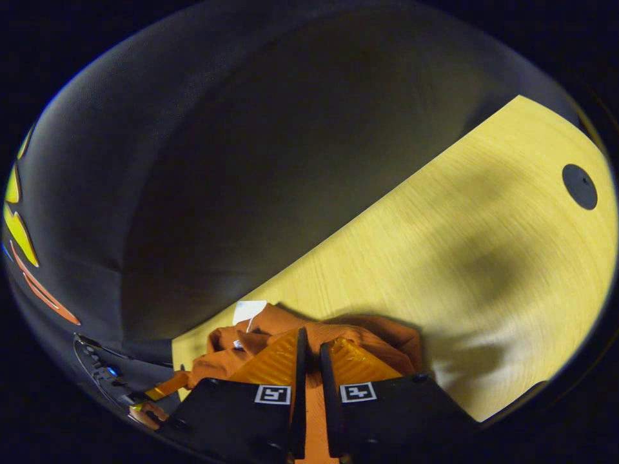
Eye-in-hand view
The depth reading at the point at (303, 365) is 0.085 metres.
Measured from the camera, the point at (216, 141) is 0.101 metres away.
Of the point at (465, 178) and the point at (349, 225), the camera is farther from the point at (349, 225).
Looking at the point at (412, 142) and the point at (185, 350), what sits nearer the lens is the point at (412, 142).
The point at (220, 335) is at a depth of 0.304 metres.
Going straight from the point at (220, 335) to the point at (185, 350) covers 0.298 metres.
